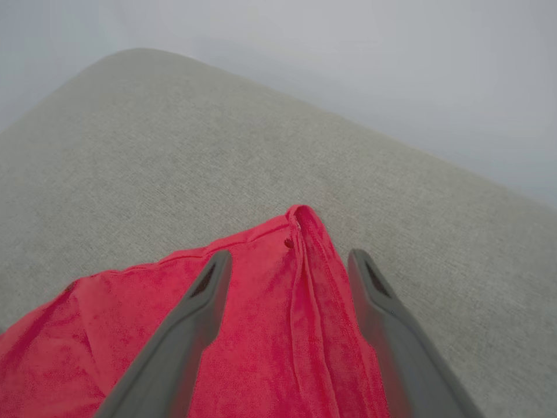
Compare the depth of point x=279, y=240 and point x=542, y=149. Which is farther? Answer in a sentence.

That would be point x=542, y=149.

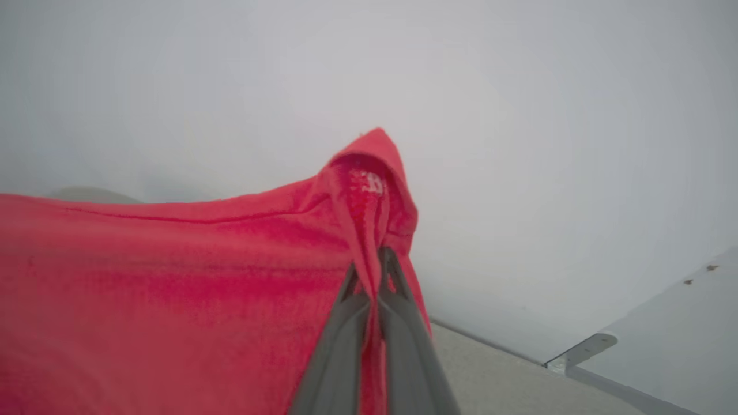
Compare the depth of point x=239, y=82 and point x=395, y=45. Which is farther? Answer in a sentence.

That would be point x=239, y=82.

